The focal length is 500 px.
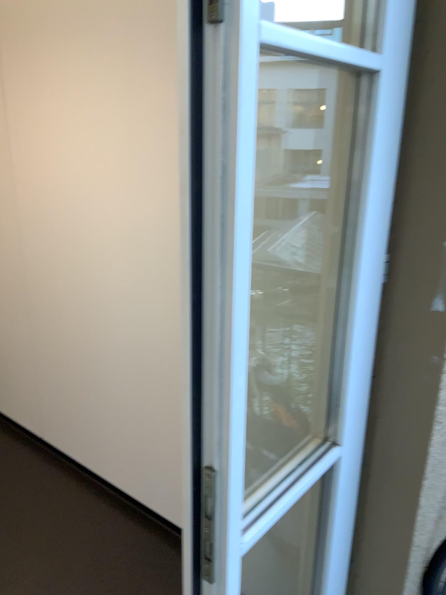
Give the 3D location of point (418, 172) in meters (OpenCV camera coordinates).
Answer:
(0.41, -0.26, 1.03)

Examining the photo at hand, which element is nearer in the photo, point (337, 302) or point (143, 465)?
point (337, 302)

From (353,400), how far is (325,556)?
451mm

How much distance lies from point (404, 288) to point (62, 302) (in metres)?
1.54

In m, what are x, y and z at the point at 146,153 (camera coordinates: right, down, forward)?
(-0.25, -0.48, 1.64)

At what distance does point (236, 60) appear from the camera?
591mm

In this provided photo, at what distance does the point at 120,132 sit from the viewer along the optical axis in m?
1.70

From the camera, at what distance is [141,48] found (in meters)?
1.55

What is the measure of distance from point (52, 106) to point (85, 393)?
47.6 inches

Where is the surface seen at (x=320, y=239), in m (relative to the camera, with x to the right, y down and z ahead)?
(0.23, -0.14, 1.16)

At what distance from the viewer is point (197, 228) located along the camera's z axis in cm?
65

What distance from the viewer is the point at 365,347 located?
3.66 ft

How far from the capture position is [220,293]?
68 centimetres

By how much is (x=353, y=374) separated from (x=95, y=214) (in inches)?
47.1

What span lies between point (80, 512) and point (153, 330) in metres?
0.98

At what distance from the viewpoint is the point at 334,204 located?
0.97 meters

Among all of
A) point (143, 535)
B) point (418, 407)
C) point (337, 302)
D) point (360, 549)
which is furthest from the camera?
point (143, 535)

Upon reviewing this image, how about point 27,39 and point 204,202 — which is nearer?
point 204,202

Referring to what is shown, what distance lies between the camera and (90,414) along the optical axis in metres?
2.25

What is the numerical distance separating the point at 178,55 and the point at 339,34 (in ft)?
1.66

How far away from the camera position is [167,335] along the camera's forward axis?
179 cm

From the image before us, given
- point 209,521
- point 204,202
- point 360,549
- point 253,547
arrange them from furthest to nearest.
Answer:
point 253,547 > point 360,549 > point 209,521 > point 204,202

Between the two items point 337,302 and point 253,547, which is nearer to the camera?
point 337,302
